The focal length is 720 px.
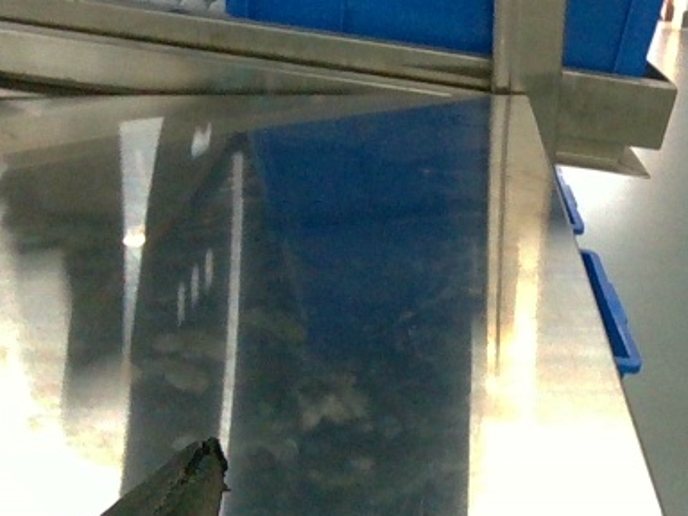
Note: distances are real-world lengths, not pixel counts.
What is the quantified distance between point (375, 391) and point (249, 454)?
5.9 centimetres

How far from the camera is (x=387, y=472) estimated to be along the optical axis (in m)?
0.261

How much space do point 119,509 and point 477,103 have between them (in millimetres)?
643

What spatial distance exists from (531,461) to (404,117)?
0.451m

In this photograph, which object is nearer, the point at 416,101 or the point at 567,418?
the point at 567,418

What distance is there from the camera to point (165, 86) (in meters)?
0.768

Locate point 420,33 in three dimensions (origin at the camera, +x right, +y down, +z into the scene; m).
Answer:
(0.084, -0.243, 0.787)

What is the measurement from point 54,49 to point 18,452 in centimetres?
57.5

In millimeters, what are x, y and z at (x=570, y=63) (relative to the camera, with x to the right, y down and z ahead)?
(246, -212, 766)

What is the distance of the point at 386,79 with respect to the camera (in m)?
0.747

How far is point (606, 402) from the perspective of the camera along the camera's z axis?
0.285 m

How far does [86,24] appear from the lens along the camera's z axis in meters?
0.792

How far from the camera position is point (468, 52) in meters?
0.757

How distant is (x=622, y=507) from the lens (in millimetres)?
235

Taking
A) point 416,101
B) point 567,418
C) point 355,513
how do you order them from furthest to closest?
point 416,101, point 567,418, point 355,513

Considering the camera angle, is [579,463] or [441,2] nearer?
[579,463]

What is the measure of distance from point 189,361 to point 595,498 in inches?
7.44

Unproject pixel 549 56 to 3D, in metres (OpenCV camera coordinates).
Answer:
(0.197, -0.194, 0.681)

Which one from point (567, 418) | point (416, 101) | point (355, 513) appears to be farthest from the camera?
point (416, 101)

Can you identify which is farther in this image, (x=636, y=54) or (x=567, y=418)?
(x=636, y=54)

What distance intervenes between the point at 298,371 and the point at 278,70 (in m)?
0.489

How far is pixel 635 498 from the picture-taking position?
0.778 ft

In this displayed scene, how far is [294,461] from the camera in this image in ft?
0.888
